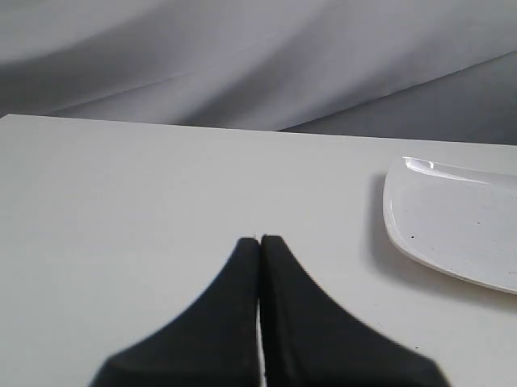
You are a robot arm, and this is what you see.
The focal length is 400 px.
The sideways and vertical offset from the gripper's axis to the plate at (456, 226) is 21.8 centimetres right and 13.6 centimetres down.
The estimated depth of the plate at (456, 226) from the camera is 44.2 centimetres.
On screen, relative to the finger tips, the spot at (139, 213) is higher.
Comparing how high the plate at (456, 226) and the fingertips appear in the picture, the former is higher.
